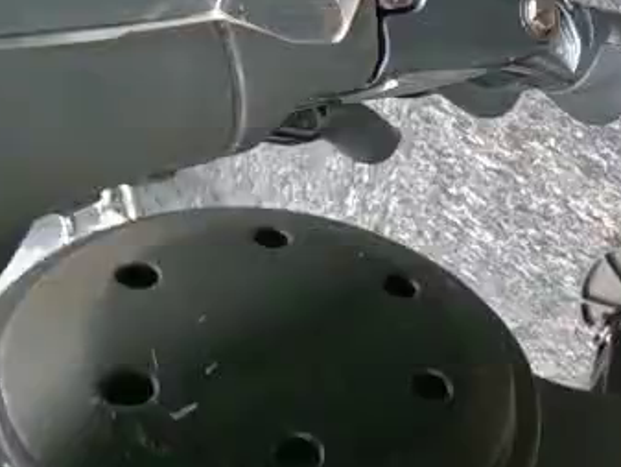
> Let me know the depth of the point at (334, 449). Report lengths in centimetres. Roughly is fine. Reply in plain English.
About 13 cm.
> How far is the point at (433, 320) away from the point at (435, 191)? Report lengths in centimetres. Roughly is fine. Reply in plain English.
About 59 cm, straight-line.
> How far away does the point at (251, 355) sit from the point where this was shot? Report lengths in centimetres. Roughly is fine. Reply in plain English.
It's about 15 cm away.
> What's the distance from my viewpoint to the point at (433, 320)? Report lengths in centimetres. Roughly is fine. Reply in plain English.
Around 16 cm.
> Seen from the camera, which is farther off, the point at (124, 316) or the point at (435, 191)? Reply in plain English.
It's the point at (435, 191).
